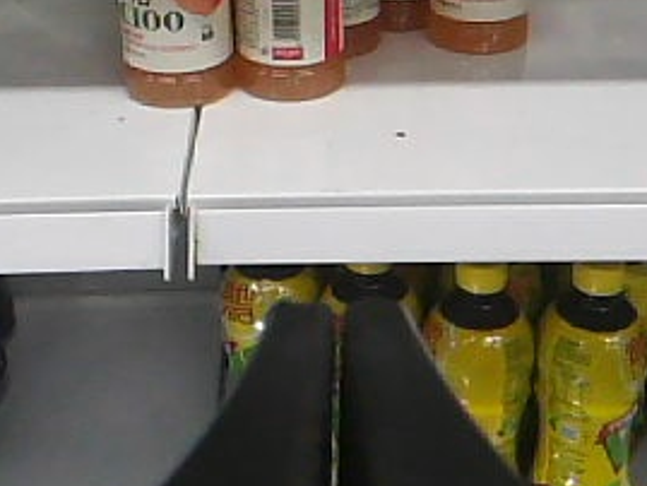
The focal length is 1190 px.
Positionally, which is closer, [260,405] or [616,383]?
[260,405]

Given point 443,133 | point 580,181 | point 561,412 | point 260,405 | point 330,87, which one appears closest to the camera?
point 260,405

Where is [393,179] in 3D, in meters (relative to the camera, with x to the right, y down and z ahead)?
(0.035, -0.032, 0.596)

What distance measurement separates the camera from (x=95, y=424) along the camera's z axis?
0.899 metres

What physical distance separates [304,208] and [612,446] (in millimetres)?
278

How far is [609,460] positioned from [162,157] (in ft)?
1.097

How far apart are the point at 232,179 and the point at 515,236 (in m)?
0.144

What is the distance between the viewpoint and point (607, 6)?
31.52 inches

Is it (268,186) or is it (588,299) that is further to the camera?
(588,299)

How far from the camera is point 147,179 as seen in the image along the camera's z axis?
23.58 inches

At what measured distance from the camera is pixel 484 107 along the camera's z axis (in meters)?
0.668

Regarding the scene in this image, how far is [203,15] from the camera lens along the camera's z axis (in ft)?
2.112

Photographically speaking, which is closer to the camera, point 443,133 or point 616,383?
point 443,133

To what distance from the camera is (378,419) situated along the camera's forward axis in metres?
0.094

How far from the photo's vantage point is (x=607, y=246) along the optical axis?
587 mm

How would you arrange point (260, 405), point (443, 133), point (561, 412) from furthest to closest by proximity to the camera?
point (561, 412)
point (443, 133)
point (260, 405)

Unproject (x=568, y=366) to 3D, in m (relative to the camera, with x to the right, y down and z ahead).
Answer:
(0.144, 0.072, 0.714)

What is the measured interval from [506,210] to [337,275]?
18.2cm

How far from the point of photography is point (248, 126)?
25.60 inches

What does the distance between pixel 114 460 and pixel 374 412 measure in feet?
2.622

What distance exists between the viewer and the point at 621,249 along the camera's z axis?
587 mm

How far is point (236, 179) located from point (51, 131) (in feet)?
0.387

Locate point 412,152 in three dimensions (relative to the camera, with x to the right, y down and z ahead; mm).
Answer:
(46, -47, 621)
